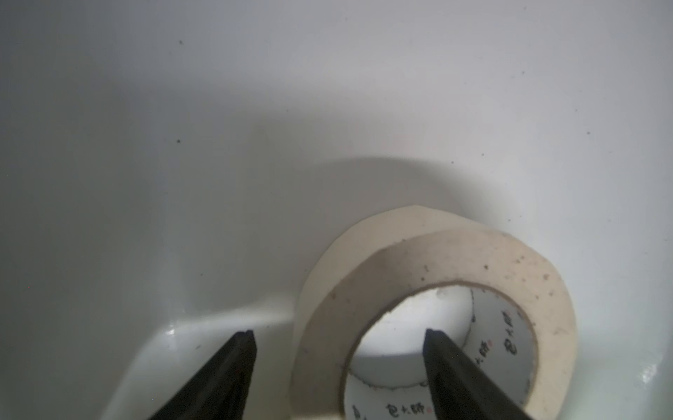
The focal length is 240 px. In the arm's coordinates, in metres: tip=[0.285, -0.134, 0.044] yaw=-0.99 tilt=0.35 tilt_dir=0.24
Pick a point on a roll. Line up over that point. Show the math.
Roll: at (455, 254)
Where the gripper would land: (336, 342)
Gap right in the image ≈ 0.039 m
Gap up in the image ≈ 0.038 m
Image right, in the arm's axes = (cos(yaw), sin(yaw)) = (cos(-0.99), sin(-0.99)) = (0.549, -0.836)
Image up, in the arm's axes = (-sin(yaw), cos(yaw)) = (0.836, 0.549)
Move = gap right × image right + gap up × image up = 0.039 × (0.549, -0.836) + 0.038 × (0.836, 0.549) = (0.053, -0.012) m
Target = tip + move = (0.285, -0.134) + (0.053, -0.012) = (0.338, -0.146) m
Length of the move = √(0.053² + (-0.012)²) = 0.054 m
Lined up before moving (within 0.02 m)? 0.054 ≥ 0.02, so no
